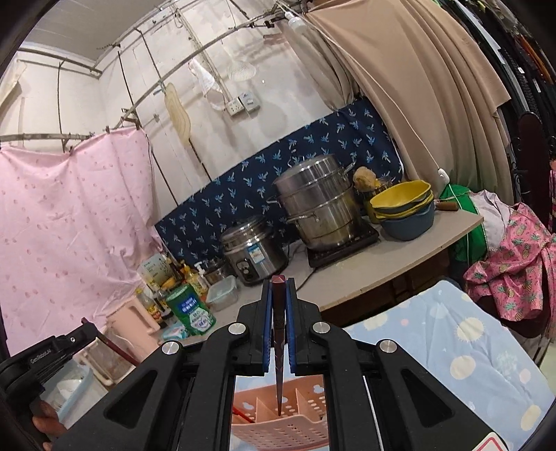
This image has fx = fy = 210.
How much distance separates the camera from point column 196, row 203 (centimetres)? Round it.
Approx. 114 centimetres.
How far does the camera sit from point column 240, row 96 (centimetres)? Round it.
Approx. 103 centimetres.
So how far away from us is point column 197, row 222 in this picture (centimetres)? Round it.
Approx. 118 centimetres.
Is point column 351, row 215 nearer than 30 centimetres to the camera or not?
No.
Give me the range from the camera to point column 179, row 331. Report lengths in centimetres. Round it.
Approx. 74 centimetres.
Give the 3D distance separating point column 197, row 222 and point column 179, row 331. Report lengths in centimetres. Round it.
Approx. 64 centimetres.
